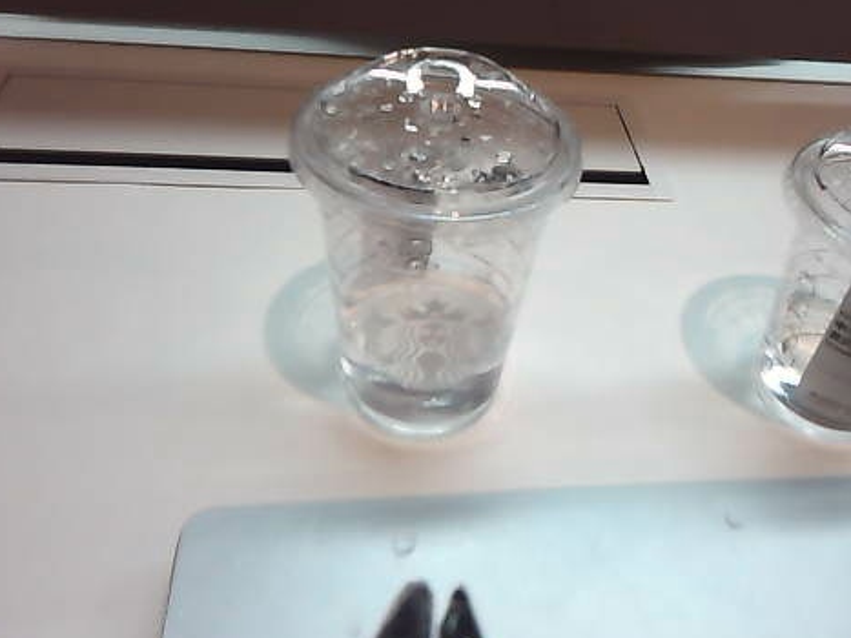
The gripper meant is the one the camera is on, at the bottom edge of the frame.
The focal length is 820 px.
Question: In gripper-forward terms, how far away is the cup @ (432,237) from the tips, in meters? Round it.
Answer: 0.16 m

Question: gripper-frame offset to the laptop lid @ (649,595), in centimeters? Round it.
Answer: 5 cm to the right, 14 cm down, 12 cm forward

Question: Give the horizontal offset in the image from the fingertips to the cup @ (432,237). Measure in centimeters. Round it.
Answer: 2 cm to the left

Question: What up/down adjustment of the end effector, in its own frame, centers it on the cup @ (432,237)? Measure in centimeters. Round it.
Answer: 3 cm down

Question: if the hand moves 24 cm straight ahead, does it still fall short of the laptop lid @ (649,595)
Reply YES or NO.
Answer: NO

